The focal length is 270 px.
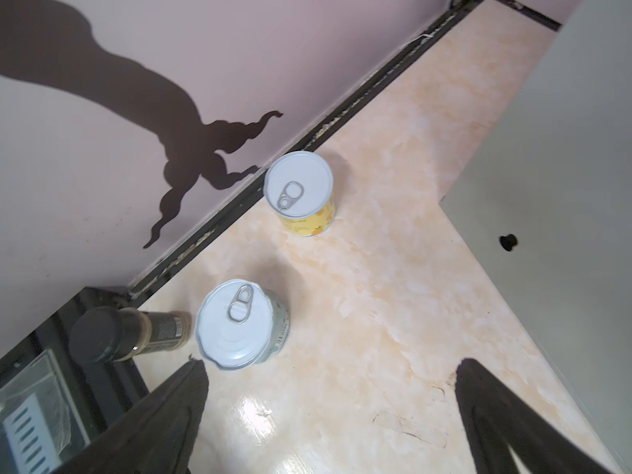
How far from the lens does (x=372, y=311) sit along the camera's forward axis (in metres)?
0.29

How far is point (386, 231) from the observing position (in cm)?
31.6

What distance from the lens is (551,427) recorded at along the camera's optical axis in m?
0.06

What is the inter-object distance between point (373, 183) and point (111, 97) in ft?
0.91

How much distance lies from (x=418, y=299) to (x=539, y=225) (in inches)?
5.28

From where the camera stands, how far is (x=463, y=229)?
0.29m

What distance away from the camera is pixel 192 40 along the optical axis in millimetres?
242

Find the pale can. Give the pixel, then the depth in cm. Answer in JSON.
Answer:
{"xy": [239, 324], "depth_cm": 24.8}

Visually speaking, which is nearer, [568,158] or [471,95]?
[568,158]

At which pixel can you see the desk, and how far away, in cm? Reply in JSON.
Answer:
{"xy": [601, 143], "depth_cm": 12.9}

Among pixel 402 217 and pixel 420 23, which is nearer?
pixel 402 217

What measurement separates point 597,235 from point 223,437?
34.9 centimetres

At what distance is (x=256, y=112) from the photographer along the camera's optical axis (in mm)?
346

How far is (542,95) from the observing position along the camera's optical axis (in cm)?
14.5

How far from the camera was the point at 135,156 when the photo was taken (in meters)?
0.28

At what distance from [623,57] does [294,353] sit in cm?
31.0

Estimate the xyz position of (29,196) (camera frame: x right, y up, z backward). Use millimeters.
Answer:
(-252, 34, -244)

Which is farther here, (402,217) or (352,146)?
(352,146)

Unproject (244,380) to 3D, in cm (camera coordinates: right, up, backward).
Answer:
(-7.5, -14.3, -29.2)
